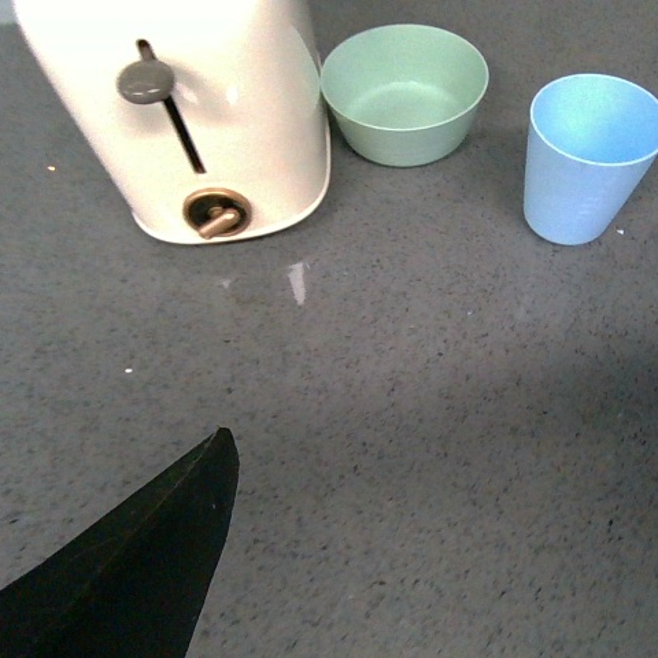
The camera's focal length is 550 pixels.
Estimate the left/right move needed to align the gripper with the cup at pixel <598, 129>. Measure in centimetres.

12 centimetres to the right

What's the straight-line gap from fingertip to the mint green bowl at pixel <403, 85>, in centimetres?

roughly 41 centimetres

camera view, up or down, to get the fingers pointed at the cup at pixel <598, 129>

up

